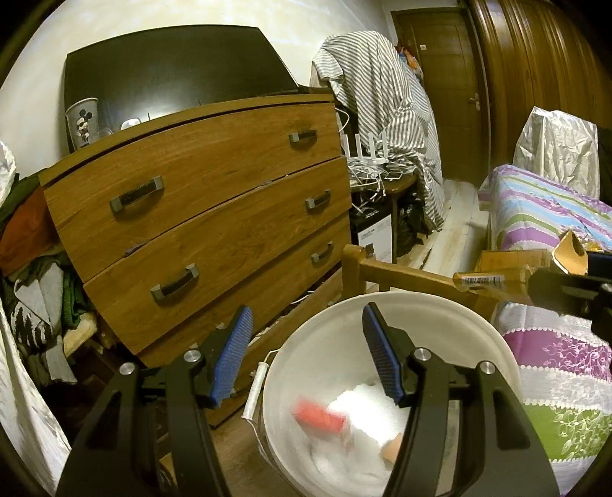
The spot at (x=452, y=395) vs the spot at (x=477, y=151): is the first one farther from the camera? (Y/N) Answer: N
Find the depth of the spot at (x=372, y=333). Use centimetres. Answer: approximately 10.0 cm
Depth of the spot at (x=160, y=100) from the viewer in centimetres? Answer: approximately 43.6 cm
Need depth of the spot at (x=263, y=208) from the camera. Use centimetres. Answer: approximately 54.7 cm
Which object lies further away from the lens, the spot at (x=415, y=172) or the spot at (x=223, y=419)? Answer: the spot at (x=415, y=172)
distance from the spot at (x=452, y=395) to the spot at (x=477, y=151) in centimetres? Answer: approximately 273.6 cm
